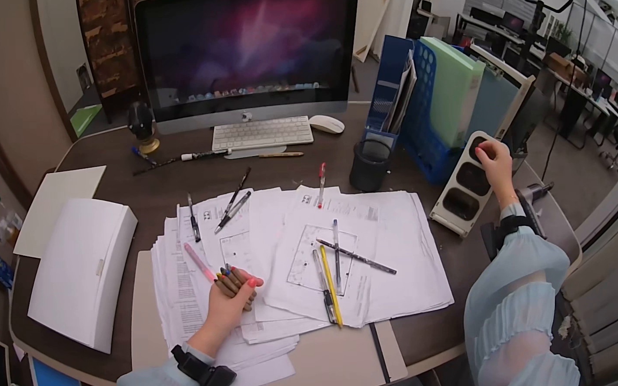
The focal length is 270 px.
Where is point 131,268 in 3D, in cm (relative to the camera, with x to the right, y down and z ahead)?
(-36.6, 16.0, 44.5)

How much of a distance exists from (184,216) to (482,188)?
0.66m

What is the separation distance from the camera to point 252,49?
0.55 metres

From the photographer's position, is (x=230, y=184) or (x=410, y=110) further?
(x=410, y=110)

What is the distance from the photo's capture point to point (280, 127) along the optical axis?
0.75 metres

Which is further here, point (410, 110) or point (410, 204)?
point (410, 110)

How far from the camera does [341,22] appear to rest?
1.787ft

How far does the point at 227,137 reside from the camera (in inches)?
28.16

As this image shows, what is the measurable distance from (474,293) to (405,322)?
13.4 cm

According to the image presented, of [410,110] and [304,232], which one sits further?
[410,110]

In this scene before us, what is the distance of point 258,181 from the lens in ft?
2.08

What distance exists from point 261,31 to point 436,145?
0.51 m

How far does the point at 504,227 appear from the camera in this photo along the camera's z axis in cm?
36.8

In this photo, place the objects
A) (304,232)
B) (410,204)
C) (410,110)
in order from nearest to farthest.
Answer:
(304,232)
(410,204)
(410,110)

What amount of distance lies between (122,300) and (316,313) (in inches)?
15.02

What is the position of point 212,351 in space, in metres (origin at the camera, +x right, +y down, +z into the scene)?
(-0.152, 0.245, 0.340)

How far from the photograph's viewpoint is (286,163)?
2.222 feet

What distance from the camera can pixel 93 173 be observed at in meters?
0.61

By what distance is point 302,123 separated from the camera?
0.77 meters

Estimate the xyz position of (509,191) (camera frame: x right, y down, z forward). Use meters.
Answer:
(0.365, 0.002, 0.389)

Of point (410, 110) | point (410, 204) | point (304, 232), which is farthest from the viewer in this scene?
point (410, 110)

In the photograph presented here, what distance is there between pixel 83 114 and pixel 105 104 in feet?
1.67

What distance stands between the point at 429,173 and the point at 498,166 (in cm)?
26.5
